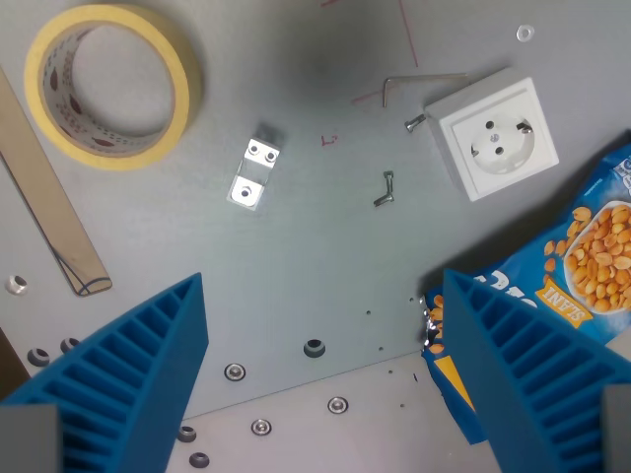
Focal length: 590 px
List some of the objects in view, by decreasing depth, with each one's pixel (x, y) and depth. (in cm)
- metal screw: [260, 428]; 50.9 cm
- metal screw: [336, 405]; 50.2 cm
- metal screw: [234, 371]; 49.5 cm
- blue peanut bag: [577, 271]; 42.8 cm
- metal bracket: [249, 181]; 40.9 cm
- white plastic washer: [525, 33]; 39.9 cm
- white power socket: [493, 132]; 37.6 cm
- yellow masking tape roll: [53, 104]; 37.4 cm

